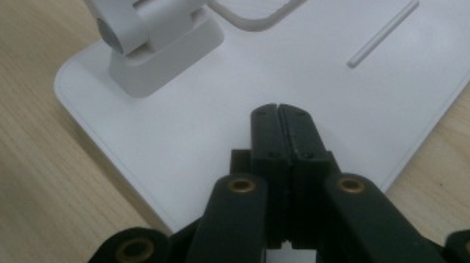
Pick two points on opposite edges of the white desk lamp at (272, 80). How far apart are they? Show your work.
Physical size ≈ 16.8 cm
Edges: (56, 80), (469, 80)
Size in the image = 469 − 56 = 413 px
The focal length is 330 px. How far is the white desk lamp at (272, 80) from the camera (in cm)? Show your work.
Distance from the camera = focal length × physical size ÷ size in the image = 330 × 16.8 ÷ 413 = 13.4 cm
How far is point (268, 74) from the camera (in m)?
0.133
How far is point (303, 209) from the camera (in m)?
0.076
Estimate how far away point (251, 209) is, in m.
0.062
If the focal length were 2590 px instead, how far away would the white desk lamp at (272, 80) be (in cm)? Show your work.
Distance from the camera = focal length × physical size ÷ size in the image = 2590 × 16.8 ÷ 413 = 105.4 cm
